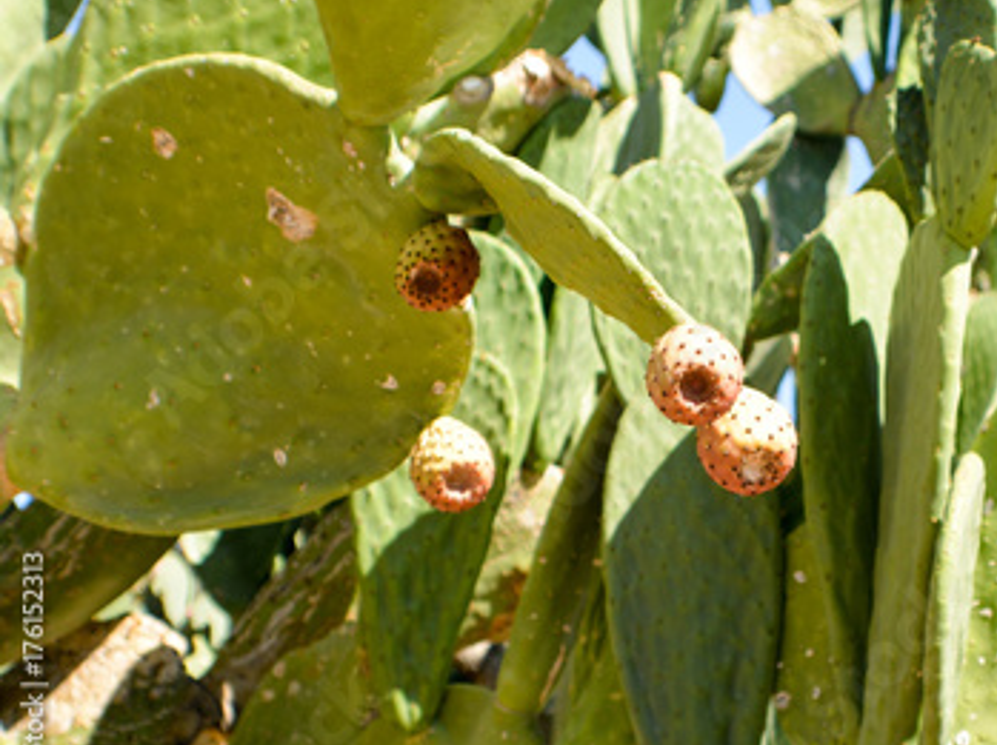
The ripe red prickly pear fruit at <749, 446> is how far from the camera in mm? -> 1006 millimetres
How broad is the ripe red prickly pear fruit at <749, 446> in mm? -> 47 millimetres
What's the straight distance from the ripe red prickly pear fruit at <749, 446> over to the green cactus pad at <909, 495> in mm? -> 272 millimetres
